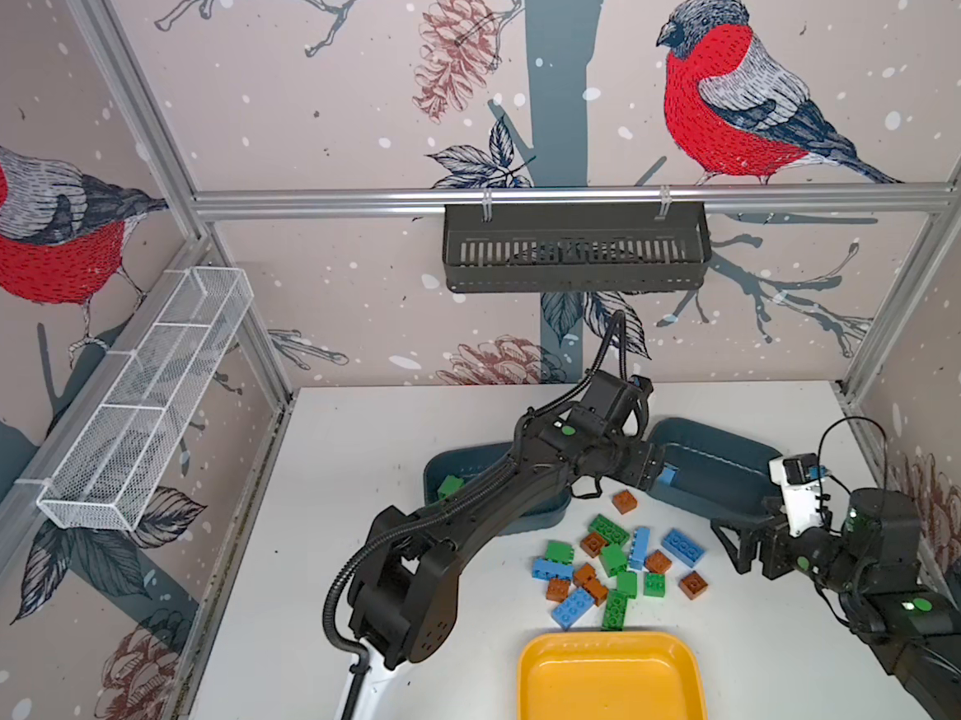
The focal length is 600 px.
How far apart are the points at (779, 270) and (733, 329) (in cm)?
14.7
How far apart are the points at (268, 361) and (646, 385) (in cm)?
79.8
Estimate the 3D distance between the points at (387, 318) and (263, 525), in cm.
44.7
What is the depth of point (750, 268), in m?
1.096
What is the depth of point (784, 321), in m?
1.184
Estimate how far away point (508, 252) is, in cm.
110.1
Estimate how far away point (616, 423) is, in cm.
74.2
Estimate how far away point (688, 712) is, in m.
0.821
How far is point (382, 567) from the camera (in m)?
0.552
